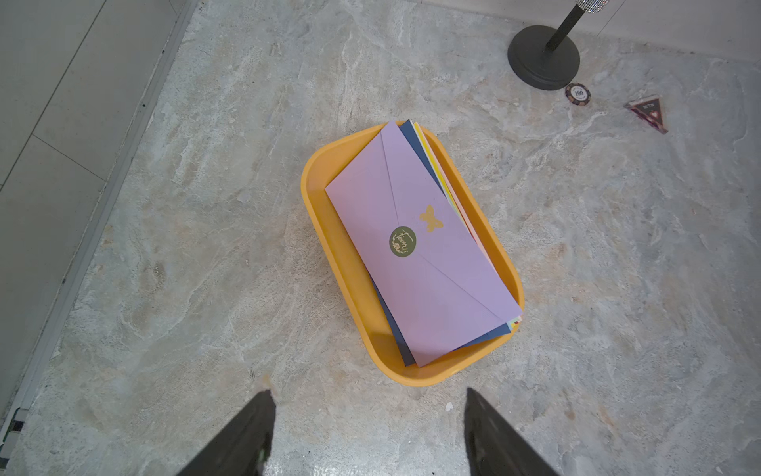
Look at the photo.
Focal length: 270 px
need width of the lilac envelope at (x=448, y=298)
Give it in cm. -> 10.7
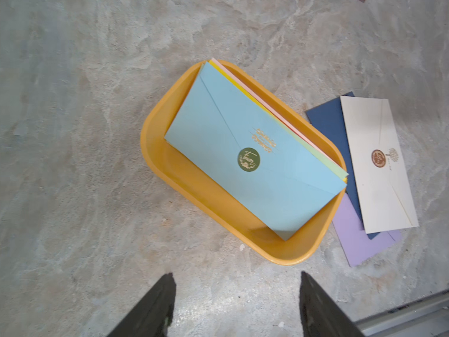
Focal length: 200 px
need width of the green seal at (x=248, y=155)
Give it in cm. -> 2.9
